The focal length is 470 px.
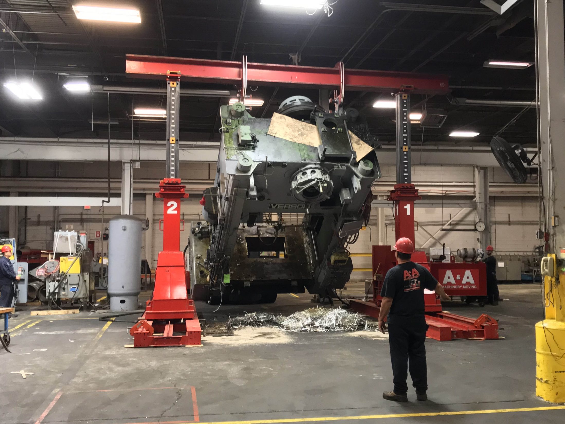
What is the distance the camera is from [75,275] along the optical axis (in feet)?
40.4

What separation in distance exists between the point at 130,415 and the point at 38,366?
2.63 metres

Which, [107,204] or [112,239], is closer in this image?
[112,239]

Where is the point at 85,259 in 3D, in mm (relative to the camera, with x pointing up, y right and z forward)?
(-1312, -5401, 12949)

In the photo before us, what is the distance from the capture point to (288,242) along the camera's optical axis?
10.5m

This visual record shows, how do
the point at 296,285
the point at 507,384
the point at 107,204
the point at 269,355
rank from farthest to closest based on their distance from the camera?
the point at 107,204 → the point at 296,285 → the point at 269,355 → the point at 507,384

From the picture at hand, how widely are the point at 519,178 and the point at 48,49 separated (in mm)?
11143

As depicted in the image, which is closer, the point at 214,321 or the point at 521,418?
the point at 521,418

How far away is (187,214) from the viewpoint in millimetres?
20510

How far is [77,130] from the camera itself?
19363mm

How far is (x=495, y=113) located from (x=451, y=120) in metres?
1.77

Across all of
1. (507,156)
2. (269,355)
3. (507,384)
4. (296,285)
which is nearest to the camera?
(507,384)

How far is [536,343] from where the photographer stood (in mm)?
4413

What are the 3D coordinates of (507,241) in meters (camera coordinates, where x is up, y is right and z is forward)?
(-1.41, 10.67, 22.04)

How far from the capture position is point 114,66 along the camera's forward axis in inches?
492

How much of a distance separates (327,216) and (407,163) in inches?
75.3

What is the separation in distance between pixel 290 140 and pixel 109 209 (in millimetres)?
15003

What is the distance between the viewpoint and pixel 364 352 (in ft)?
21.5

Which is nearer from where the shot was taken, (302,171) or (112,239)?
(302,171)

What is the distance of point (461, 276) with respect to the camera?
40.0ft

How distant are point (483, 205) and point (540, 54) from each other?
1735 cm

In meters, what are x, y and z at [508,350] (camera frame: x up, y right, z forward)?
(-1.99, 3.26, 6.68)

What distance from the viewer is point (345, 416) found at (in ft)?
13.2
